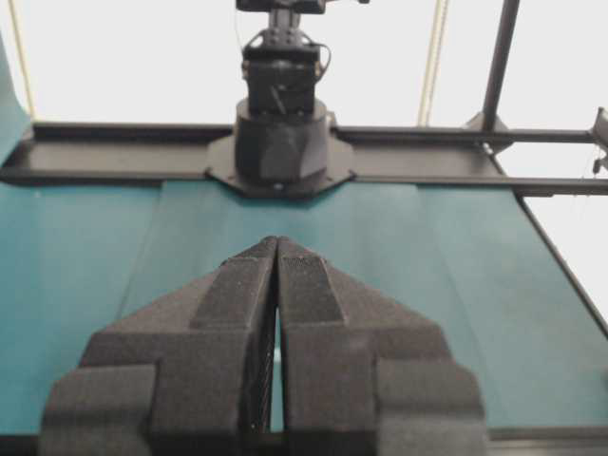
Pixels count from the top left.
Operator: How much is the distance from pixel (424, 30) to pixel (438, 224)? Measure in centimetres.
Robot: ~53.5 centimetres.
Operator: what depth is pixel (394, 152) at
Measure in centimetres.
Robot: ~83.4 centimetres.
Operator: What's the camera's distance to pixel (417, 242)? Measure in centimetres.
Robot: ~62.8 centimetres.
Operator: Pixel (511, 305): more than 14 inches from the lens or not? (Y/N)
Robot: Y.
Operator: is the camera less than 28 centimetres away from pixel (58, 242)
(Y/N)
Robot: N.
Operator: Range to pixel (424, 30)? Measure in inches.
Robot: ~42.0 inches.
